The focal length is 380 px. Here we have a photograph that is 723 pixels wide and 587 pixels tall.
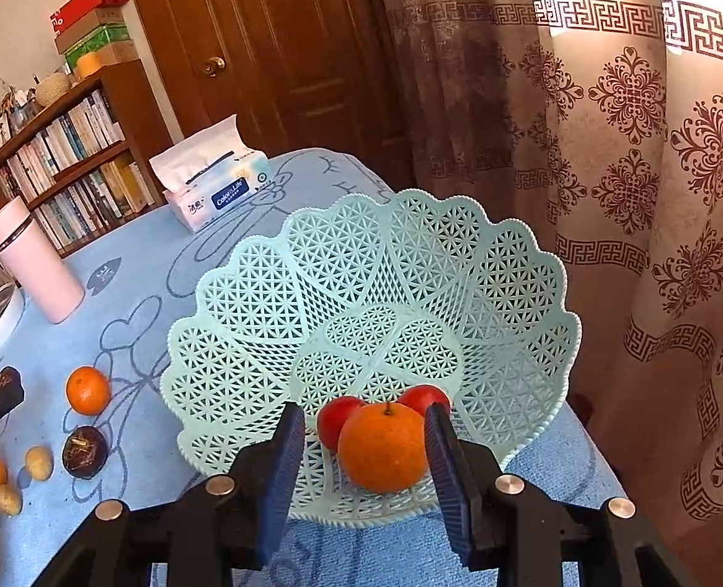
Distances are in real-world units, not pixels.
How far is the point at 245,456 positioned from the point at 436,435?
52 millimetres

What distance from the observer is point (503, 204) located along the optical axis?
0.926 metres

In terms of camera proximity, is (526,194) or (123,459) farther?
(526,194)

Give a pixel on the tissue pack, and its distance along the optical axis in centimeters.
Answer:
[214, 185], 41.3 centimeters

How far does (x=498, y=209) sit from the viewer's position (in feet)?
3.063

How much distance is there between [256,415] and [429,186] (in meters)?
0.927

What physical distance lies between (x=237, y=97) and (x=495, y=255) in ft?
3.968

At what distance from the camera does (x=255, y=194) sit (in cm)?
45.1

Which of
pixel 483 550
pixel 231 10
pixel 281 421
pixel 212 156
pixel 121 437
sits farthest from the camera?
pixel 231 10

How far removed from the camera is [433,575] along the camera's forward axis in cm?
12.5

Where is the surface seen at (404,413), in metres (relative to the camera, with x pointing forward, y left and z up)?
(0.144, -0.017, -0.047)

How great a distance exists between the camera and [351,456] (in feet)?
0.453

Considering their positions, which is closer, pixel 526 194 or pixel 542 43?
pixel 542 43

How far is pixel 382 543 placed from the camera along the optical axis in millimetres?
142

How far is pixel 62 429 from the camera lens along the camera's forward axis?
9.25 inches

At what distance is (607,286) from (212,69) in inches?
50.31

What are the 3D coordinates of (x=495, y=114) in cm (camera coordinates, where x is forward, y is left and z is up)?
(78.3, -30.9, 42.0)

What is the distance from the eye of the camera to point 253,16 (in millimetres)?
952
